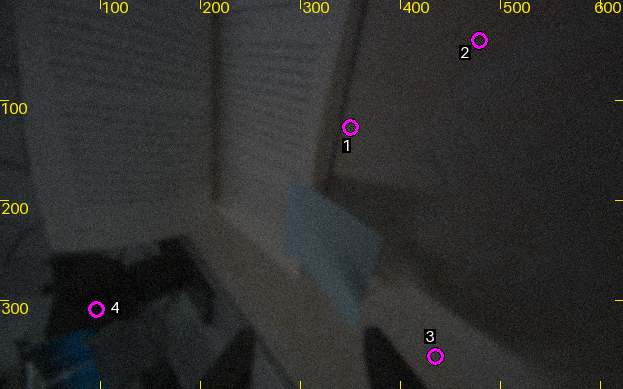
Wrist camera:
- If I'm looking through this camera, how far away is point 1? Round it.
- 11 centimeters
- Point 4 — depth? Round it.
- 26 centimeters
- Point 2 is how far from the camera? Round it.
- 8 centimeters
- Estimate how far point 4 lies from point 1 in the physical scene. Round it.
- 35 centimeters
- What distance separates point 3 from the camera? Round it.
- 11 centimeters
